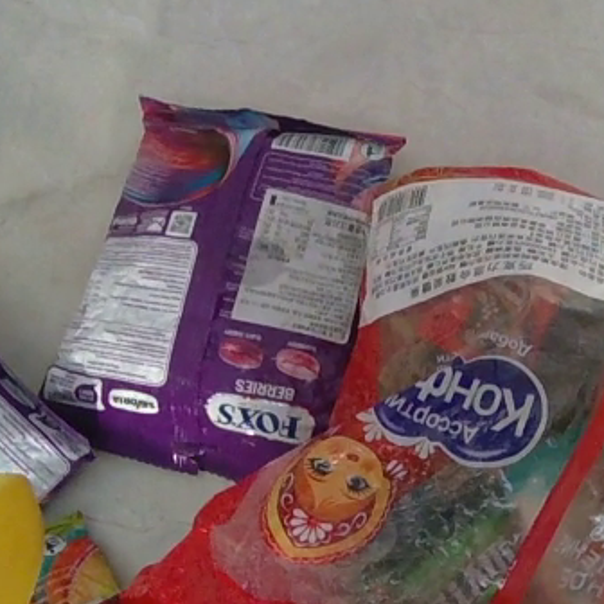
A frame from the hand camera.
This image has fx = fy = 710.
To place a caption next to the red snack packet at x=572, y=383 outside the gap between the red snack packet at x=572, y=383 and the gripper, should it sit to the left or right of the red snack packet at x=572, y=383?
Right.
Sweeping right in the camera image, does the gripper travel toward or away from the red snack packet at x=572, y=383?
Toward.
